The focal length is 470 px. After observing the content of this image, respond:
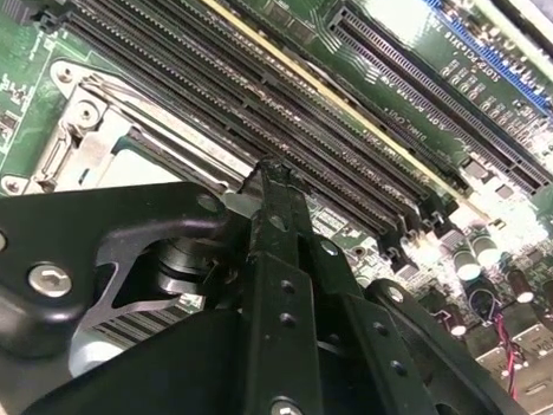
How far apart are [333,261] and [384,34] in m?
0.066

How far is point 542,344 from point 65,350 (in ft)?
0.615

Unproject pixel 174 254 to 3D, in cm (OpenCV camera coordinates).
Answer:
(-2.3, 1.1, 10.5)

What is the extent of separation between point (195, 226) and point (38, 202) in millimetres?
34

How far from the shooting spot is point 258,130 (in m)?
0.161

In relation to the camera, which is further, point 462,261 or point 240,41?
point 462,261

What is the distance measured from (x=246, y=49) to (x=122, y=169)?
0.060 m

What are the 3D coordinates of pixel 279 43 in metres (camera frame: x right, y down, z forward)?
(0.001, -0.049, 0.142)

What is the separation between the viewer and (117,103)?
0.154m

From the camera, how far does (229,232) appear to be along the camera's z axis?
0.114 m

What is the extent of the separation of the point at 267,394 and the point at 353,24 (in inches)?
4.08

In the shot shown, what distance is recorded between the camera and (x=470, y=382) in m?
0.097

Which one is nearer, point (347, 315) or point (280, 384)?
point (280, 384)

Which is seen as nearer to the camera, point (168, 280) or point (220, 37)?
point (168, 280)

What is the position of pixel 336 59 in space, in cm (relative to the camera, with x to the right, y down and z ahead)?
(1.8, -4.5, 14.7)

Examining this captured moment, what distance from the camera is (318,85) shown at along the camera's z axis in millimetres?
150

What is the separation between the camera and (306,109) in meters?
0.151

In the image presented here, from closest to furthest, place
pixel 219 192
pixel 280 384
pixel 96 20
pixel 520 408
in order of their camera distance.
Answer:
pixel 280 384, pixel 520 408, pixel 96 20, pixel 219 192

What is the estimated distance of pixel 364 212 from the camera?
0.175 m

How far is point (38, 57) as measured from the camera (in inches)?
5.86

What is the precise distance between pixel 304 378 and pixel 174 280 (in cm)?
4.5

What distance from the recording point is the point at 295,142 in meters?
0.160

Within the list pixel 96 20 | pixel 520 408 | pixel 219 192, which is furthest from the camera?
pixel 219 192
